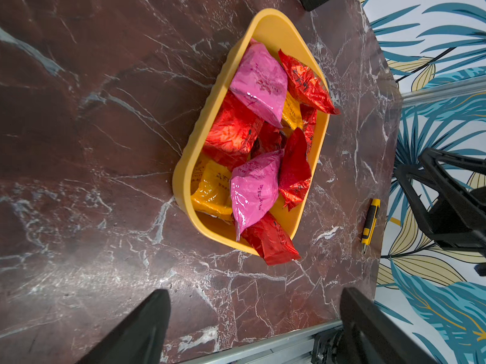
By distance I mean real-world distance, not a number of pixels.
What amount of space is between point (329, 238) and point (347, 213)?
94 millimetres

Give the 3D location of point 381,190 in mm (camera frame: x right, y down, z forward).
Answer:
(443, 24, 629)

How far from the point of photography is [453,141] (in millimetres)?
632

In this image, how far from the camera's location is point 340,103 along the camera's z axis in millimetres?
441

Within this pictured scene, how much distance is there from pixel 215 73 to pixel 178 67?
0.047 m

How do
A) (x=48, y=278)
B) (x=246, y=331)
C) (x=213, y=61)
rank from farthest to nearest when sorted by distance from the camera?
(x=246, y=331)
(x=213, y=61)
(x=48, y=278)

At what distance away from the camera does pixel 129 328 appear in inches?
2.78

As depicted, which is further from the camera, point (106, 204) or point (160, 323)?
point (106, 204)

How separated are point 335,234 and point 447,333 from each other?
46.7 centimetres

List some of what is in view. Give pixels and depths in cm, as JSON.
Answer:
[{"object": "tea bags", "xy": [254, 185], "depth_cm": 18.7}]

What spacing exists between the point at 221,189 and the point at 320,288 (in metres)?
0.354

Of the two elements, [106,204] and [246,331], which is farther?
[246,331]

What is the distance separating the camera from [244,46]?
0.645 ft

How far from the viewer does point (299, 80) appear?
0.240m

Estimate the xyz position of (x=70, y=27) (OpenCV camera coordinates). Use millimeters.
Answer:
(-138, -117, 172)

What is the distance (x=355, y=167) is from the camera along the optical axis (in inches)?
19.79

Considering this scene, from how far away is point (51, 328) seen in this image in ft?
0.571

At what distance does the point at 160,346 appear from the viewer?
0.089 meters
